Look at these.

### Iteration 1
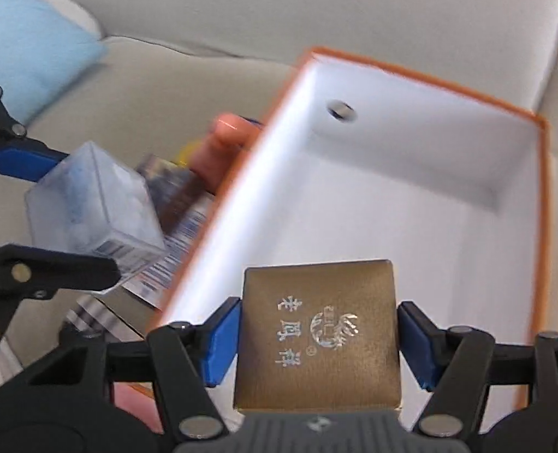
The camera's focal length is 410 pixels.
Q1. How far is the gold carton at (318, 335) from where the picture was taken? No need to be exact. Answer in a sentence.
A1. Looking through the camera, the gold carton at (318, 335) is about 12 cm away.

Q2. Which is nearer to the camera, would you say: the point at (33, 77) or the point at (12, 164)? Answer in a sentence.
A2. Depth-wise, of the point at (33, 77) and the point at (12, 164), the nearer is the point at (12, 164).

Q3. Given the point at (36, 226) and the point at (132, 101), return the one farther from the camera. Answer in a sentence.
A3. Comparing how far the point at (36, 226) and the point at (132, 101) are from the camera, the farther is the point at (132, 101).


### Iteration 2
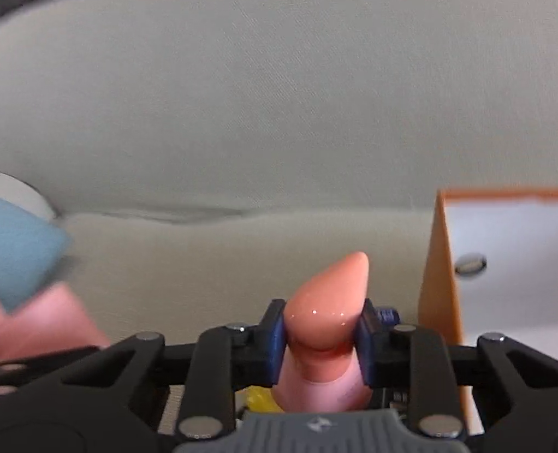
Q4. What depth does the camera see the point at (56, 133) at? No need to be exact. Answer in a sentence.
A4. The estimated depth of the point at (56, 133) from the camera is 47 cm.

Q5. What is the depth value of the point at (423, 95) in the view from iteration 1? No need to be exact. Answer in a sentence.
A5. The distance between the camera and the point at (423, 95) in the view from iteration 1 comes out to 33 cm.

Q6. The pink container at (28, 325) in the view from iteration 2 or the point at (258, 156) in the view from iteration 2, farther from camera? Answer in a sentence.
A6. For the pink container at (28, 325) in the view from iteration 2 versus the point at (258, 156) in the view from iteration 2, the deeper object is the point at (258, 156) in the view from iteration 2.

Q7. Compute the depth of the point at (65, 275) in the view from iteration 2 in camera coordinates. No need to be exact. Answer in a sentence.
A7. The camera sees the point at (65, 275) in the view from iteration 2 at a depth of 40 cm.

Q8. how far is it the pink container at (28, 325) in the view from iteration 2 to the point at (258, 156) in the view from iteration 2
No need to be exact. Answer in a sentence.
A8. Between the pink container at (28, 325) in the view from iteration 2 and the point at (258, 156) in the view from iteration 2, the distance is 32 cm.

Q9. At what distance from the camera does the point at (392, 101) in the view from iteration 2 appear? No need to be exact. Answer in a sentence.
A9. In camera coordinates, the point at (392, 101) in the view from iteration 2 has a depth of 37 cm.

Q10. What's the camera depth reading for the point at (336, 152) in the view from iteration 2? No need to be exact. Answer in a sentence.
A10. The point at (336, 152) in the view from iteration 2 is at a depth of 40 cm.

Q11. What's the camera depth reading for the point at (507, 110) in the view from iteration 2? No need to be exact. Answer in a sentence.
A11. Seen from the camera, the point at (507, 110) in the view from iteration 2 lies at a depth of 35 cm.

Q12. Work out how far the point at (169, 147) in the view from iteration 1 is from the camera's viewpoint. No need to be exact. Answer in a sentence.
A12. In camera coordinates, the point at (169, 147) in the view from iteration 1 has a depth of 47 cm.

